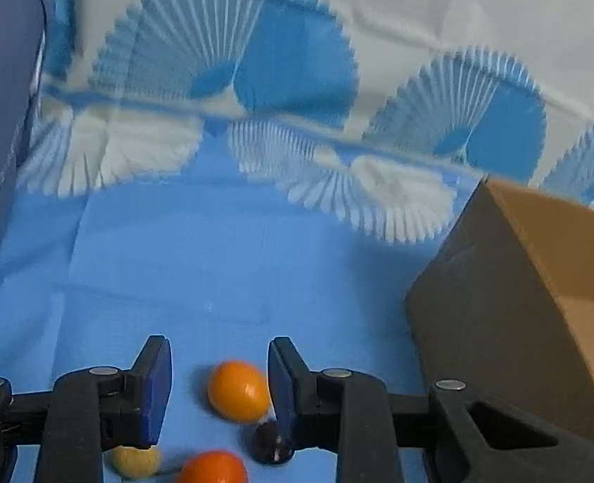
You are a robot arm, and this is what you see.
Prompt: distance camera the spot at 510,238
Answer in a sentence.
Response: I'd say 33.2 centimetres.

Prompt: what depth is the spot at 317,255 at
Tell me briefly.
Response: About 44.4 centimetres.

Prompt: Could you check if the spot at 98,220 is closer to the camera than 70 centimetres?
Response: Yes

